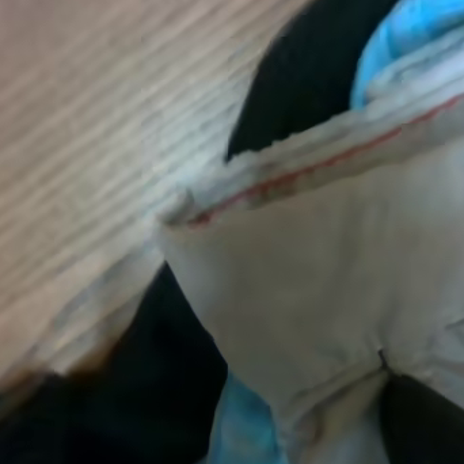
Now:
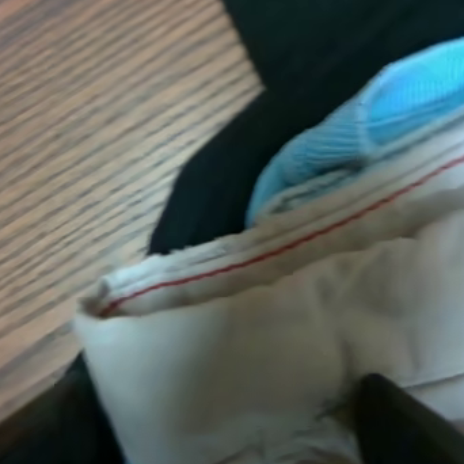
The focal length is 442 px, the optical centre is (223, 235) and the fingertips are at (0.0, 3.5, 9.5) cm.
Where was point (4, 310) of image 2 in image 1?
[69, 239]
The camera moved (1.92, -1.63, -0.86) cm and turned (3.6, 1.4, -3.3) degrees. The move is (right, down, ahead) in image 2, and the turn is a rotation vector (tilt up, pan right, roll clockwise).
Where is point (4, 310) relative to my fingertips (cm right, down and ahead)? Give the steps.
Same point in image 1: (69, 239)
Lens distortion: small
Without the rotation = (69, 239) rotated by (-3.6, -1.4, 3.3) degrees = (56, 258)
Shift in x = 56 - 4 = 52 px
Pixels from centre = 56 - 223 = -167 px
Depth = (focal length * move right - pixels from centre * move ahead) / shift = (442 * 1.92 - (-167) * (-0.86)) / 52 = (848.64 - 143.62) / 52 = 705.02 / 52 = 13.6 cm
Right of the camera = (x - centre x) * depth / focal length = (4 - 223) * 13.6 / 442 = -6.7 cm
Down from the camera = (y - centre y) * depth / focal length = (310 - 235) * 13.6 / 442 = 2.3 cm
From the fingertips = (right, down, depth) - fingertips = (-6.7, 2.3, 13.6) - (0.0, 3.5, 9.5) = (-6.7, -1.2, 4.1) cm
Between the fingers? no
